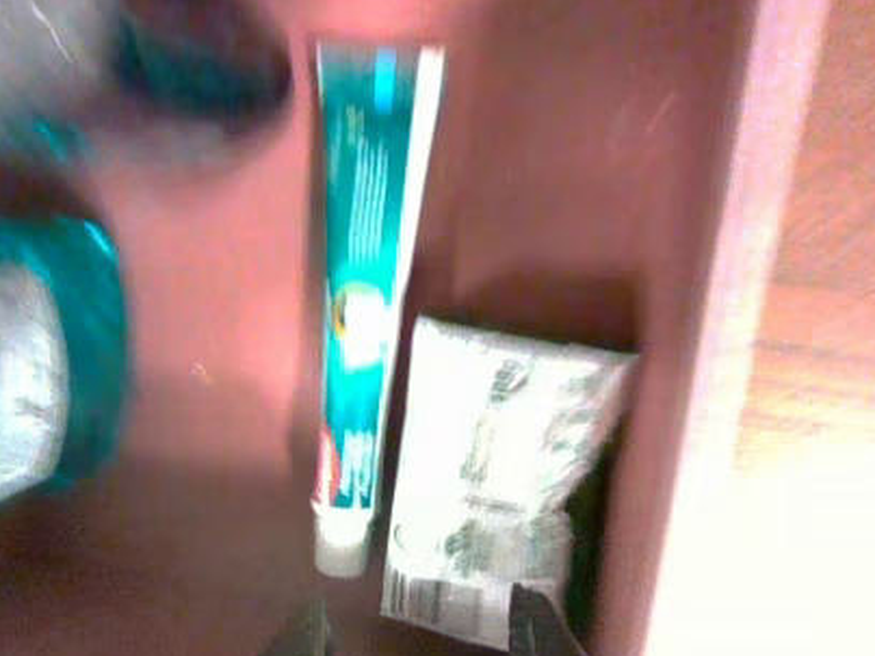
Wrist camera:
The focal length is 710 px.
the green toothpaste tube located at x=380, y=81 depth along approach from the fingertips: 5 in
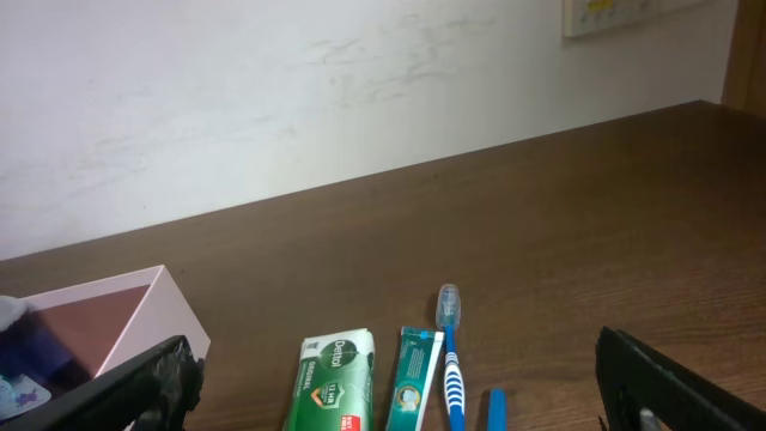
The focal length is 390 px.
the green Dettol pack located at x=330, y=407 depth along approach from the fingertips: 4 in
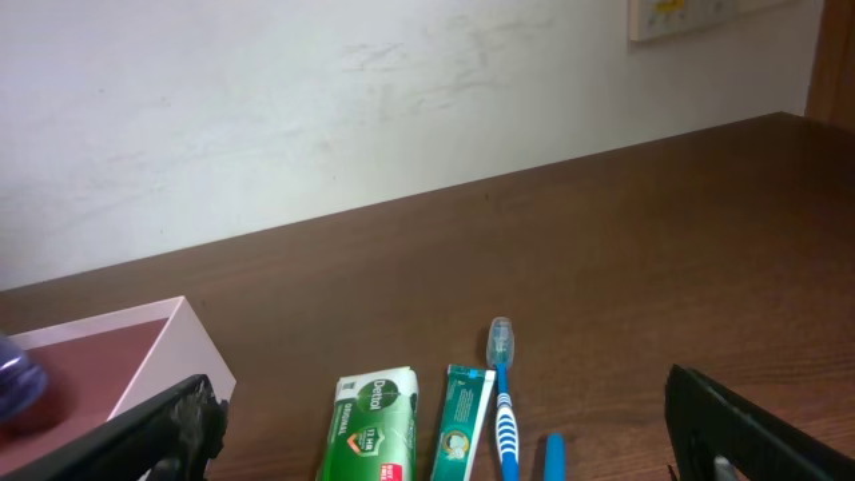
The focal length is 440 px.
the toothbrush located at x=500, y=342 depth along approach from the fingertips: 7 in
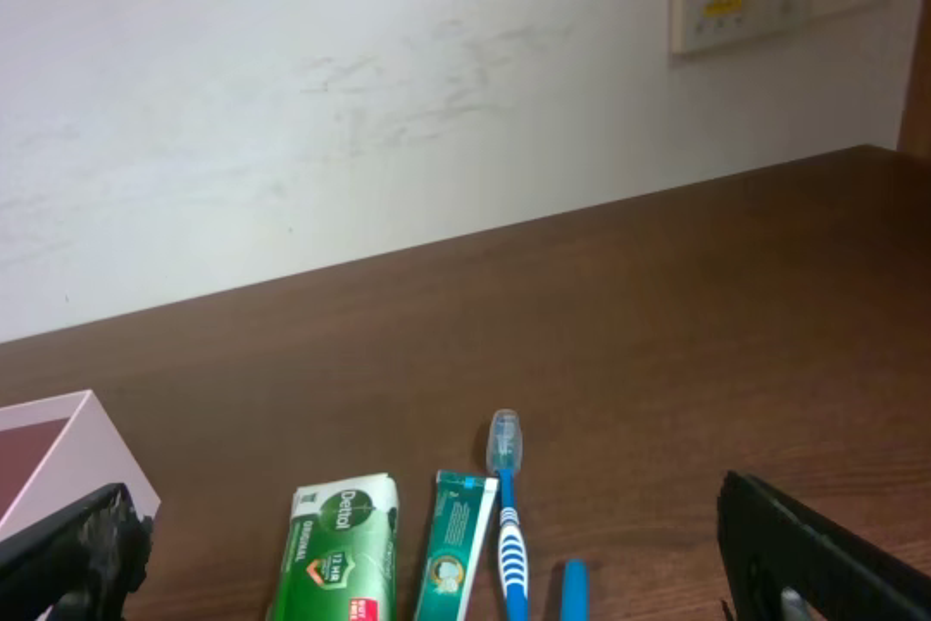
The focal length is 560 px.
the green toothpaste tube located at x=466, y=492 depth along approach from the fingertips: 6 in
